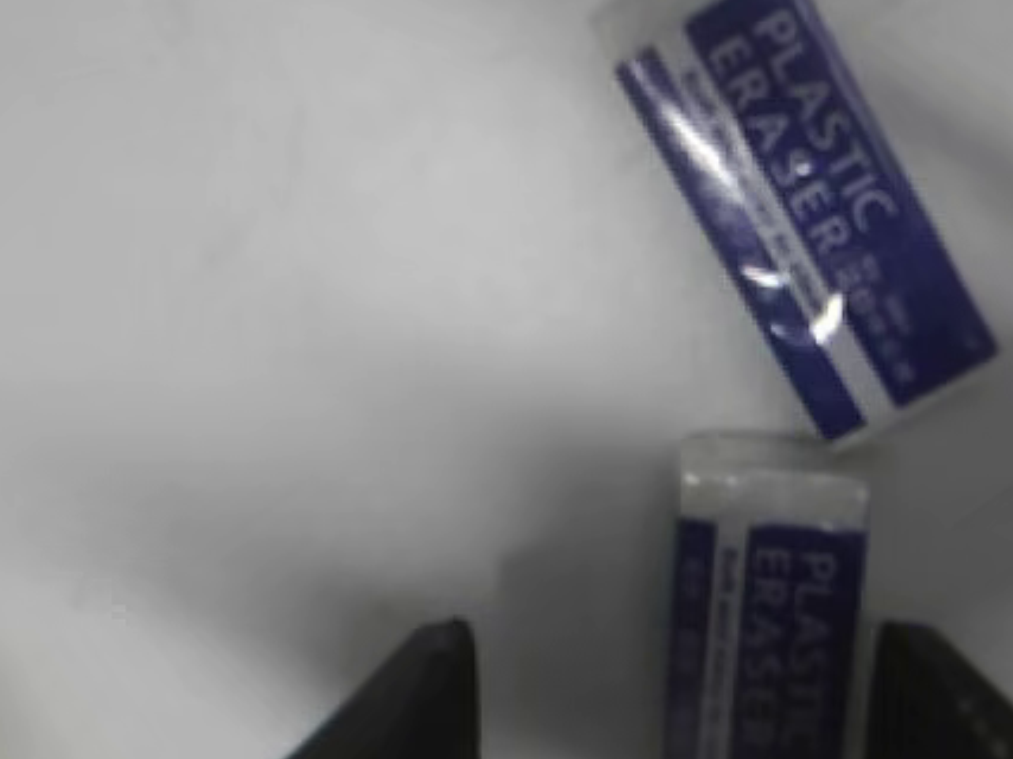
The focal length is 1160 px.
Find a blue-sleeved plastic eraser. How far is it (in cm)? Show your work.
Position in the image: (762, 689)
Opposite edges: (667, 663), (853, 677)
Apparent size = √((853 - 667)² + (677 - 663)²) = 187 px
Real size ≈ 2.0 cm
Depth = focal length × real size / apparent size = 1160 × 2.0 / 187 = 12.4 cm
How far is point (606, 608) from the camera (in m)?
0.135
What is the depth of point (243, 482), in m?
0.135
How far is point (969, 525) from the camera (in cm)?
13.0
